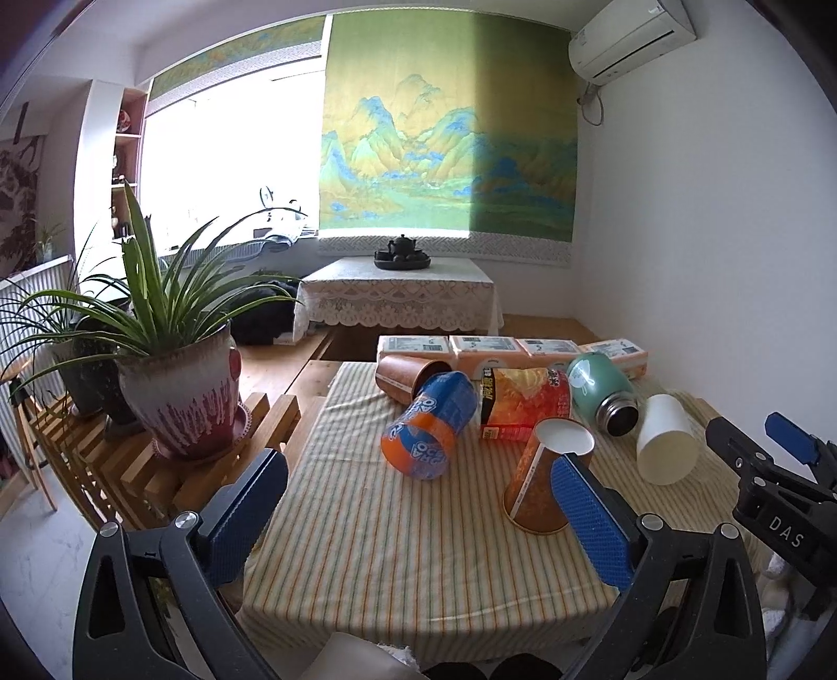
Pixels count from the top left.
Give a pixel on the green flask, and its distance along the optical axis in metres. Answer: (602, 393), 0.347 metres
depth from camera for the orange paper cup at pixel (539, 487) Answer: 0.228 metres
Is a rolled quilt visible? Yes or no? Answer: No
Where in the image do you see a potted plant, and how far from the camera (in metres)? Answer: (178, 387), 0.252 metres
